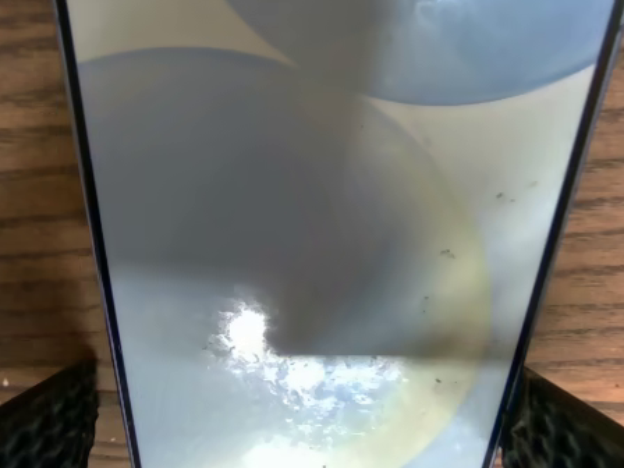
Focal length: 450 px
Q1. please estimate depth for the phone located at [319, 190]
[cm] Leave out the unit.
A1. 7.6

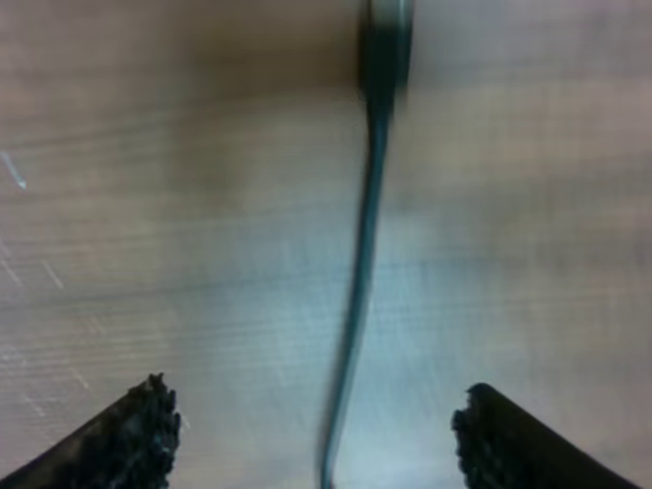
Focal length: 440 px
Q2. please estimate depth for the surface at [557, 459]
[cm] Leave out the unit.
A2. 6.2

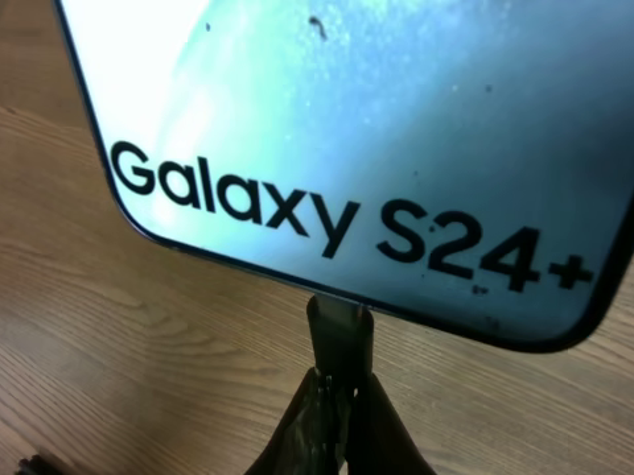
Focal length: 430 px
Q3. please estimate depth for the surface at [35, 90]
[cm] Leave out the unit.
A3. 63.6

